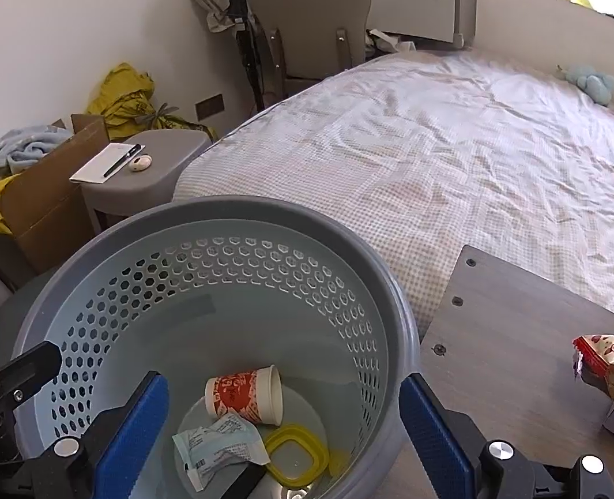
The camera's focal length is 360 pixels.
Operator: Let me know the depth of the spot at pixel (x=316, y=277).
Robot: About 28.4 cm
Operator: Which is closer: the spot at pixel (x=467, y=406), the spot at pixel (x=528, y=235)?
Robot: The spot at pixel (x=467, y=406)
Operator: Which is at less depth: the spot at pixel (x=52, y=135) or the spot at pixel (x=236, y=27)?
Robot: The spot at pixel (x=52, y=135)
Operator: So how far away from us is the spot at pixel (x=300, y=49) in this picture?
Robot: About 116.9 cm
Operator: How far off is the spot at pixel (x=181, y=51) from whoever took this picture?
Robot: About 127.0 cm
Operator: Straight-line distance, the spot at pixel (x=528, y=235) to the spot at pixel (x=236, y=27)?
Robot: About 131.9 cm
